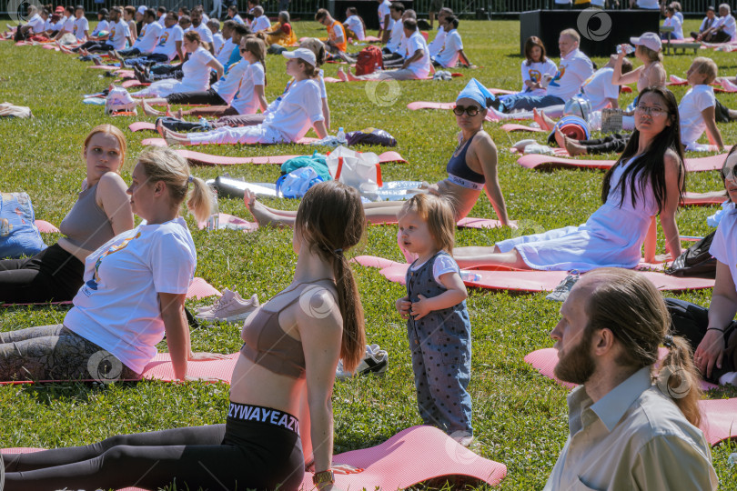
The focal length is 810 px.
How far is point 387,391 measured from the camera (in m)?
4.54

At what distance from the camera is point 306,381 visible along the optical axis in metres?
3.09

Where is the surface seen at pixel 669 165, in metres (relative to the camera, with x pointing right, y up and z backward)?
(2.29, 0.61, -6.19)

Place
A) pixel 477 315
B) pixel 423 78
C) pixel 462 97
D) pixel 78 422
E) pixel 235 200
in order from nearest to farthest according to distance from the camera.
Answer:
pixel 78 422
pixel 477 315
pixel 462 97
pixel 235 200
pixel 423 78

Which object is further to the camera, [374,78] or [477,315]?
[374,78]

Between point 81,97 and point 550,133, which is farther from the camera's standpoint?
point 81,97

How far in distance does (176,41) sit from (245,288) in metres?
16.6

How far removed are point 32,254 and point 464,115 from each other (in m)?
3.70

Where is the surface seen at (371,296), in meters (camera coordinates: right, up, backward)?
(0.02, -0.37, -5.89)

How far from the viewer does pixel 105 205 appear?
5230 mm

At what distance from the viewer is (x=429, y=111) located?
14.7 meters

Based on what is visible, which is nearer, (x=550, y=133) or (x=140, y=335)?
(x=140, y=335)

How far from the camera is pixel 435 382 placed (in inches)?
153

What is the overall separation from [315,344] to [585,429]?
1.08m

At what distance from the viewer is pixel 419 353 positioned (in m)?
3.97

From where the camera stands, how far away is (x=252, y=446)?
3090 millimetres

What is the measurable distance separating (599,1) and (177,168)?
72.4 ft

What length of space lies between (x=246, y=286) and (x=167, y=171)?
7.13 feet

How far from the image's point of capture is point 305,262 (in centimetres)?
319

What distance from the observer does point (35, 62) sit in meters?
21.9

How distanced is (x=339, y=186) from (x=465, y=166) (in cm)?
406

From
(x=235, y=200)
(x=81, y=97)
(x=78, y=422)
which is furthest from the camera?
(x=81, y=97)

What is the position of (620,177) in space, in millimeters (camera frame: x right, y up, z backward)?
(2002, 537, -6445)
